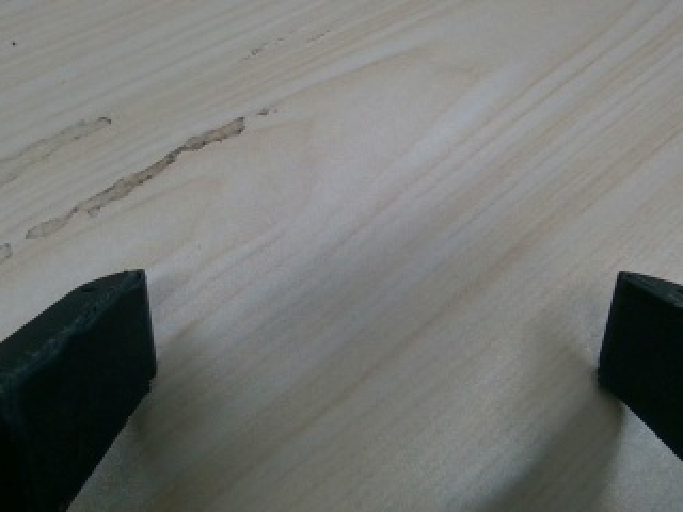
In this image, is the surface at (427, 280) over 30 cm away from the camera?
No.
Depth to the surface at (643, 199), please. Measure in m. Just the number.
0.122
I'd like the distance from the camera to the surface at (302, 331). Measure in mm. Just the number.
105
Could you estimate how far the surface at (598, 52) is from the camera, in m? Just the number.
0.145
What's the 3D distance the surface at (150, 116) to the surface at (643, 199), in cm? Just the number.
13.7
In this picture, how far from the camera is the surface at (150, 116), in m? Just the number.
0.131
